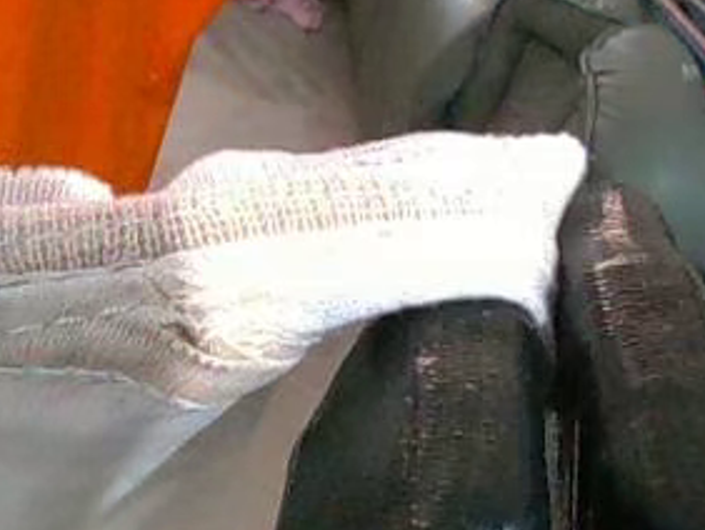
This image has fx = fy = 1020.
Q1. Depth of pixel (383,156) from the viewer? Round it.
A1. 8 centimetres, roughly.

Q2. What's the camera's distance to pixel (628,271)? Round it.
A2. Close to 7 centimetres.

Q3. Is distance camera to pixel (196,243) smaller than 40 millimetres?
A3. No

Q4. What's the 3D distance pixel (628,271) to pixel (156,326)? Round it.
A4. Approximately 4 centimetres.

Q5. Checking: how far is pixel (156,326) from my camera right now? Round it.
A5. It's 8 centimetres away.

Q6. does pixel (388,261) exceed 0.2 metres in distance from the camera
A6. No

